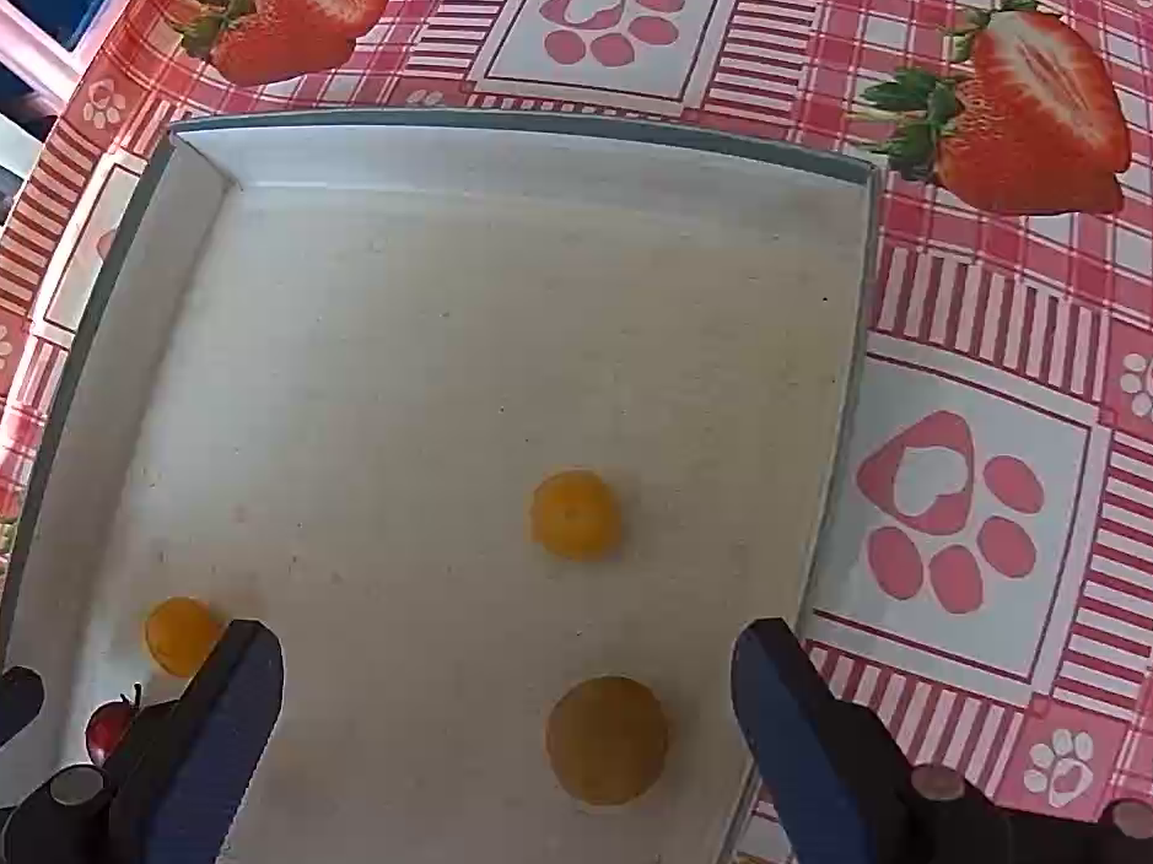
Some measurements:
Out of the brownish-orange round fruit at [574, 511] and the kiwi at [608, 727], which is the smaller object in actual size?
The brownish-orange round fruit.
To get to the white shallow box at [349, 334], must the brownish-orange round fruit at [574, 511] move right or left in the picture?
Left.
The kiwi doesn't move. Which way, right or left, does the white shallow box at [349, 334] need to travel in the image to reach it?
Right.
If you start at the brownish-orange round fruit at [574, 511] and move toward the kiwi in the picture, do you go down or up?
Down.
